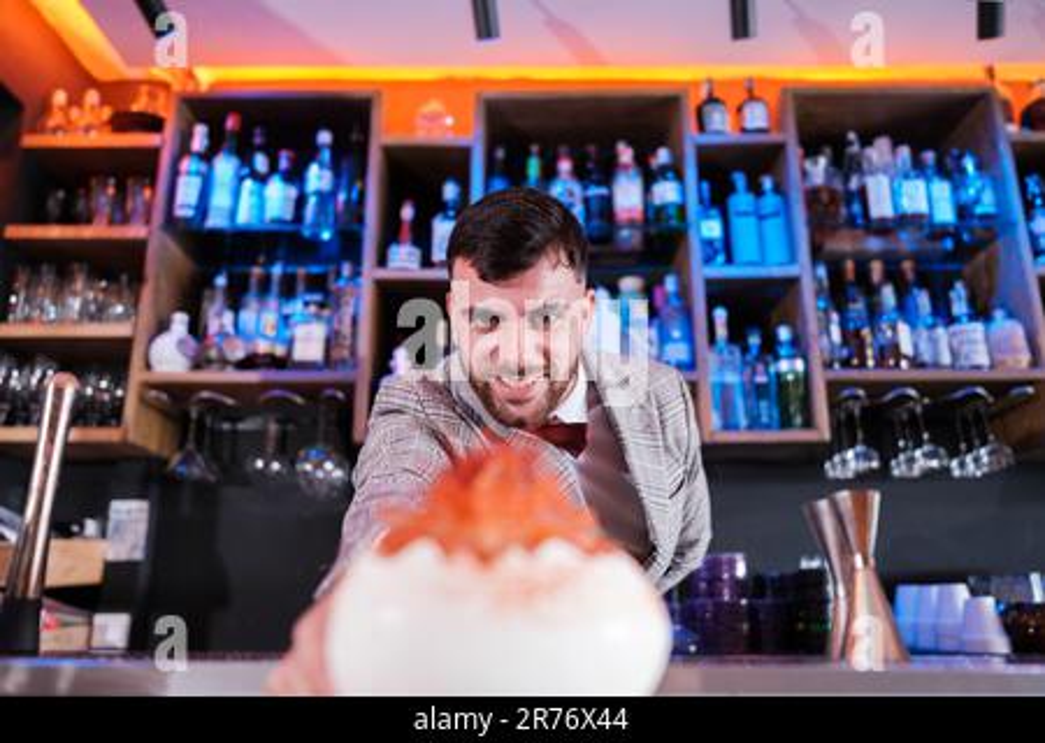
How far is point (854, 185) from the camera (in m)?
2.176
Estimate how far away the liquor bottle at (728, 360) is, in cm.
205.1
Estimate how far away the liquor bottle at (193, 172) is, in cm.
209.2
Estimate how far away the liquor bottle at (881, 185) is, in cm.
210.0
